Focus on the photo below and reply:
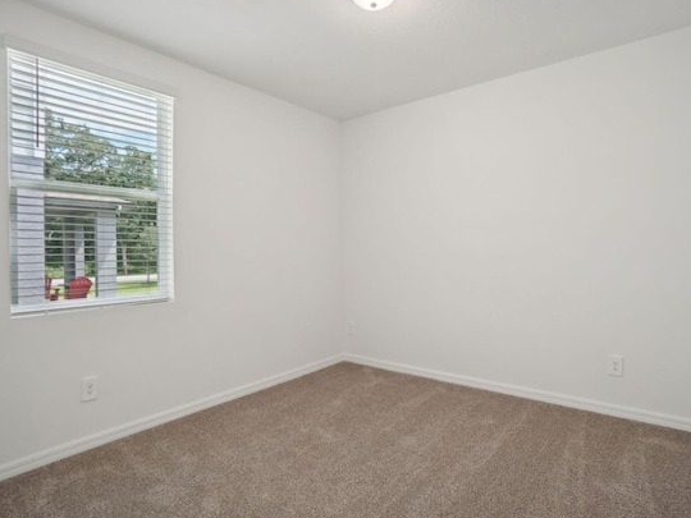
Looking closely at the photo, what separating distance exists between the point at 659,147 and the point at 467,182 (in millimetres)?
1249

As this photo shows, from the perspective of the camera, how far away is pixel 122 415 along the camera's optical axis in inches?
98.6

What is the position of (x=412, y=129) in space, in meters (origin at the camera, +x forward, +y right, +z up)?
(3.49, 0.59, 1.13)

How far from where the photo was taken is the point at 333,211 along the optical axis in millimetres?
3964

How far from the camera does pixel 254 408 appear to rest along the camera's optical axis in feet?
9.47

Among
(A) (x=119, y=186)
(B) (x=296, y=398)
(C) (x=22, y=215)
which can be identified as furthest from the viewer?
(B) (x=296, y=398)

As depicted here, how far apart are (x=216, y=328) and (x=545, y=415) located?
7.72ft

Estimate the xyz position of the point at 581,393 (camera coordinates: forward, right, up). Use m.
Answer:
(2.67, 1.61, -0.91)

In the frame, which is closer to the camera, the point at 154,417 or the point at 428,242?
the point at 154,417

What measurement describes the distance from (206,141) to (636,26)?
9.18 feet

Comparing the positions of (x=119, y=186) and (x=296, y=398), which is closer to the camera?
(x=119, y=186)

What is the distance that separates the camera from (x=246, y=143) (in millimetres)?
3175

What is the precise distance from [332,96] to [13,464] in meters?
3.09

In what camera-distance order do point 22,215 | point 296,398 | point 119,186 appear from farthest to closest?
point 296,398, point 119,186, point 22,215

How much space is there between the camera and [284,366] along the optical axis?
3491 mm

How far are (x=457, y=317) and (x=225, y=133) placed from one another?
231cm

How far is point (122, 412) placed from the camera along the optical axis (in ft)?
8.22

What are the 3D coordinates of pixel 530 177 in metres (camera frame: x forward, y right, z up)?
(2.85, 1.35, 0.59)

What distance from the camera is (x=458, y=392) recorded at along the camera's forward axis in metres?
3.07

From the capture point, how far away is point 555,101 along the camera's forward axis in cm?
272

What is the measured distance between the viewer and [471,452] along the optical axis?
2165 millimetres

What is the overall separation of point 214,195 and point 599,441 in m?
2.92
